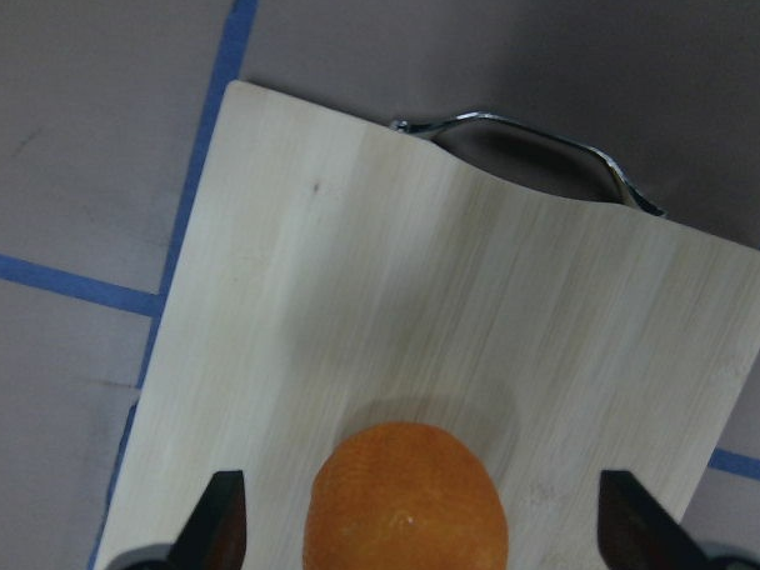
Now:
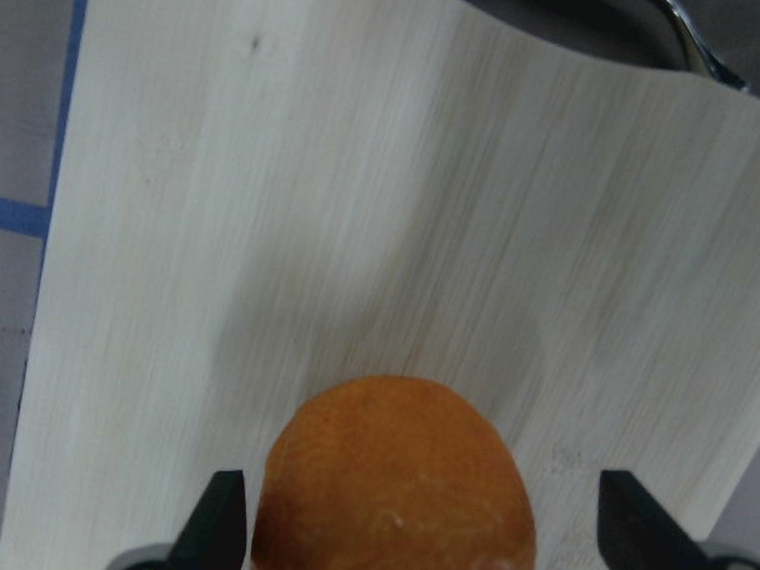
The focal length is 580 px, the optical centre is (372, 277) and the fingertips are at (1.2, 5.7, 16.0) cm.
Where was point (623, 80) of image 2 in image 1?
[572, 210]
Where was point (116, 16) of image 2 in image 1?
[224, 169]
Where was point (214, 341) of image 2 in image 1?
[274, 396]
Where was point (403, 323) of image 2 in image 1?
[414, 383]
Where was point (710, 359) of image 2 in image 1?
[651, 414]
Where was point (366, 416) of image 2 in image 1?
[388, 449]
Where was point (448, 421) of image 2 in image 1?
[445, 453]
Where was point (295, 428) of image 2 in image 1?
[335, 458]
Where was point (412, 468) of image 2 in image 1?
[419, 483]
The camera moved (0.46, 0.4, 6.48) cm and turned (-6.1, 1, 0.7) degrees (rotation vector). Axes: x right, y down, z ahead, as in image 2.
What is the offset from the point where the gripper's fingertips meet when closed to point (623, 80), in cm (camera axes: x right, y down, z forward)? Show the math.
Same point in image 1: (572, 210)
Lens distortion: small
With the camera's turn undone = (572, 210) rotated by (6.1, -1, -0.7) degrees = (563, 145)
Disparity in y = 145 − 80 = 65 px
Pixels from centre = 145 − 277 = -132 px
Depth = (focal length × move down − pixels from centre × move ahead) ÷ disparity = (580 × 0.4 − (-132) × 6.48) ÷ 65 = (232 − (-855.36)) ÷ 65 = 1087.36 ÷ 65 = 16.7 cm
Right of the camera = (x − centre x) × depth ÷ focal length = (623 − 372) × 16.7 ÷ 580 = 7.2 cm
Down from the camera = (y − centre y) × depth ÷ focal length = (80 − 277) × 16.7 ÷ 580 = -5.7 cm
Offset = (right, down, depth) − fingertips = (7.2, -5.7, 16.7) − (1.2, 5.7, 16.0) = (6.0, -11.4, 0.7) cm
Between the fingers? no
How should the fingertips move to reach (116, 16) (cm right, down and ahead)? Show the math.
Same point in image 1: (224, 169)
Lens distortion: small
With the camera's turn undone = (224, 169) rotated by (6.1, -1, -0.7) degrees = (207, 105)
Disparity in x = 207 − 116 = 91 px
Pixels from centre = 207 − 372 = -165 px
Depth = (focal length × move right − pixels from centre × move ahead) ÷ disparity = (580 × 0.46 − (-165) × 6.48) ÷ 91 = (266.8 − (-1069.2)) ÷ 91 = 1336 ÷ 91 = 14.7 cm
Right of the camera = (x − centre x) × depth ÷ focal length = (116 − 372) × 14.7 ÷ 580 = -6.5 cm
Down from the camera = (y − centre y) × depth ÷ focal length = (16 − 277) × 14.7 ÷ 580 = -6.6 cm
Offset = (right, down, depth) − fingertips = (-6.5, -6.6, 14.7) − (1.2, 5.7, 16.0) = (-7.7, -12.3, -1.3) cm
Between the fingers? no
